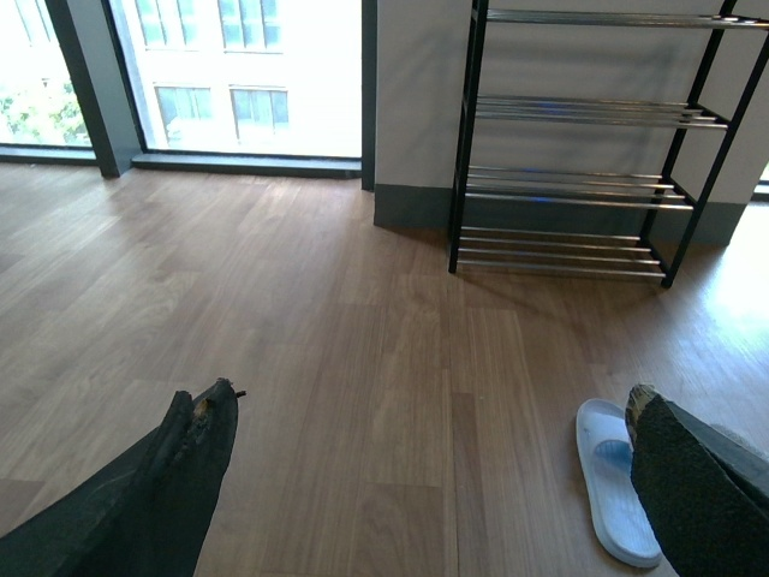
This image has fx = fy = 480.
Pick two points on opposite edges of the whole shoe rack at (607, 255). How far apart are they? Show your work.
Actual size ≈ 51.4 cm
Opposite edges: (460, 127), (730, 145)
Size in pixels = √((730 − 460)² + (145 − 127)²) = 271 px
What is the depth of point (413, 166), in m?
1.181
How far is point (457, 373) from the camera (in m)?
0.797
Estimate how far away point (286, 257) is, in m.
1.147
